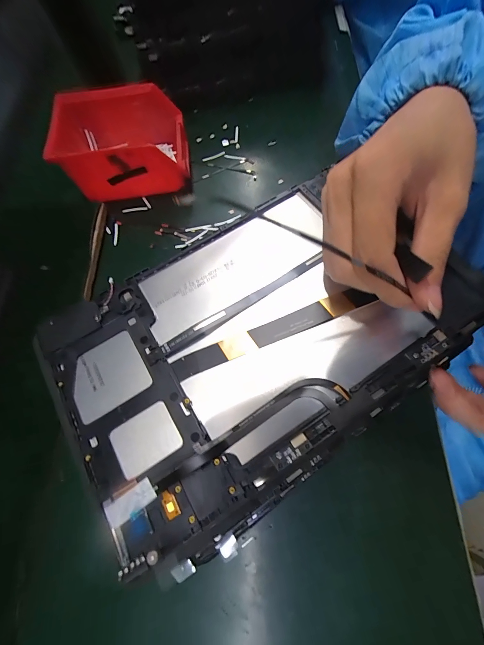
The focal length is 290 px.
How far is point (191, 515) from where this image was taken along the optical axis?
0.431 feet

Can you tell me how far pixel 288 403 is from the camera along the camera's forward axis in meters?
0.149

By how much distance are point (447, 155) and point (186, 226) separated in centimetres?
29.4

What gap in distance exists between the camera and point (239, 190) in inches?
15.38

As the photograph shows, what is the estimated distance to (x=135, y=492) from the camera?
13.9 centimetres

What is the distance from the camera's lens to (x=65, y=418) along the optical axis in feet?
0.535

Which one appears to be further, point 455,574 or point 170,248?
point 170,248

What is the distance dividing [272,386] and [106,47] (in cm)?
61.3

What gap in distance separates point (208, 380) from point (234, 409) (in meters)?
0.022

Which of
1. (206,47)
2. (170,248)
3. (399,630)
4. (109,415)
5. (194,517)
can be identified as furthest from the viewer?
(206,47)

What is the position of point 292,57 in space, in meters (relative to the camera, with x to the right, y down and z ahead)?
(0.073, -0.365, 0.418)

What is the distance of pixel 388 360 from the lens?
0.493 feet

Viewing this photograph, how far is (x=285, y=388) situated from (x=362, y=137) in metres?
0.165

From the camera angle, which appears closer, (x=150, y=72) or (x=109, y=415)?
(x=109, y=415)

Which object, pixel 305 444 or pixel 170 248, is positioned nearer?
pixel 305 444

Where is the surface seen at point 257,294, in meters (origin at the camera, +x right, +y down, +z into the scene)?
(0.010, -0.016, 0.180)

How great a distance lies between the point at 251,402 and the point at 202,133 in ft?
1.417

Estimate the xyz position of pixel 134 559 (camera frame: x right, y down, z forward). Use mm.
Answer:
(-46, 104, 127)

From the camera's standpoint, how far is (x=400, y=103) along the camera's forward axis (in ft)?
0.535

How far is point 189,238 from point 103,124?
0.656 ft

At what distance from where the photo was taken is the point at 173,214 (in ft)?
1.256

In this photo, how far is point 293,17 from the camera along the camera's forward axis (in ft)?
1.245

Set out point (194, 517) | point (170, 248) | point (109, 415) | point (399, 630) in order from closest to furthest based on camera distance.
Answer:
point (194, 517), point (109, 415), point (399, 630), point (170, 248)
